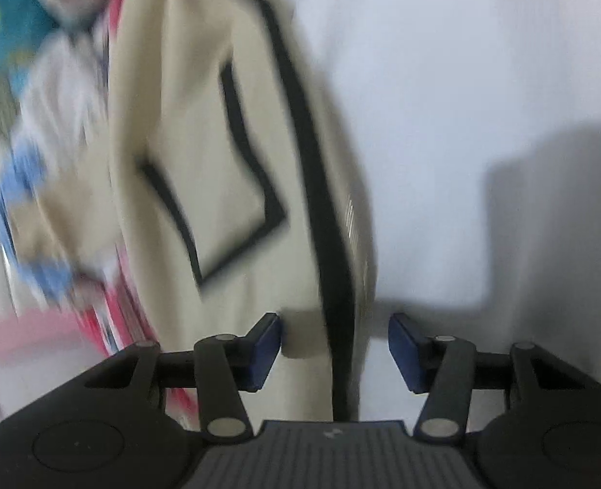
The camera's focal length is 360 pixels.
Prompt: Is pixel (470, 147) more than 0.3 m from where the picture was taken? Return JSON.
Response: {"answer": false}

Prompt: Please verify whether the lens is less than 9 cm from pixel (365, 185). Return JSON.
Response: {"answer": false}

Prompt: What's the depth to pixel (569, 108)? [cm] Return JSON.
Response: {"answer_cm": 8.6}

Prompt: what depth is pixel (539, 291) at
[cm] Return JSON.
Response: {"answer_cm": 10.5}

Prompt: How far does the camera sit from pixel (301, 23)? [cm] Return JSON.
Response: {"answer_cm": 15.5}

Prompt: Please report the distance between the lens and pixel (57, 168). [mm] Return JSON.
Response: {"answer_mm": 455}

